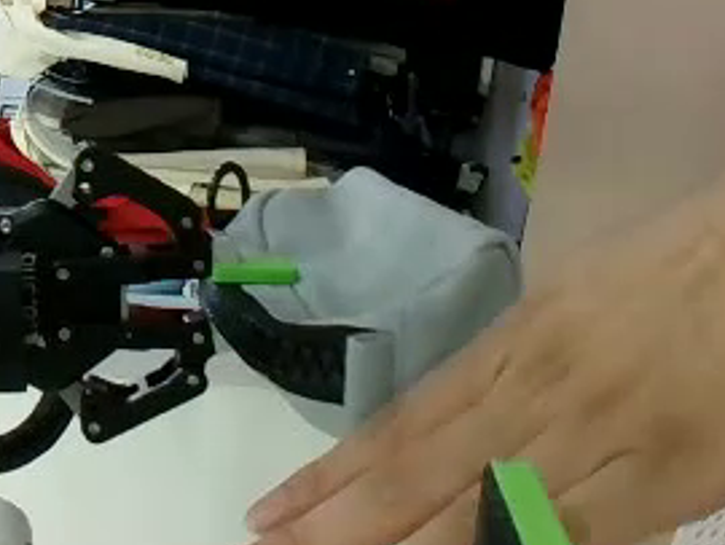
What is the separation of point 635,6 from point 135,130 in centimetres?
117.0

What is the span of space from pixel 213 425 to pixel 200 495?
155mm

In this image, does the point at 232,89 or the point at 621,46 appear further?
the point at 232,89

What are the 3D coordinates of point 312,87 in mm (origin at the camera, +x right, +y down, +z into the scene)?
(-90, -350, 1818)

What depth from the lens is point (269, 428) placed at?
1.96m

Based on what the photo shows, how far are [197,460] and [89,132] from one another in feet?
2.27

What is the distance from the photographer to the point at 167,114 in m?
1.77

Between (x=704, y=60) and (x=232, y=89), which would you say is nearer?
(x=704, y=60)

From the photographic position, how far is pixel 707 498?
0.706 ft

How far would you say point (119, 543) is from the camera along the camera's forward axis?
1.92m

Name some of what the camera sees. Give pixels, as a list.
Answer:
- pouch (393,264)

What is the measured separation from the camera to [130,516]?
1.91 metres

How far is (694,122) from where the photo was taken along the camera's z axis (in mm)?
713

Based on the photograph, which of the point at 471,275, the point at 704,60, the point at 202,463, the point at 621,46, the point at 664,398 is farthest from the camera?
the point at 202,463

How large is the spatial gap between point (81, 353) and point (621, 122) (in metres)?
0.56

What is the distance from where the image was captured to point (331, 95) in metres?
1.83

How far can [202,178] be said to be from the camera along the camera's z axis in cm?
182.3

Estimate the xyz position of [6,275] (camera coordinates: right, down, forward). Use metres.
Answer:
(-0.135, 0.002, 0.353)
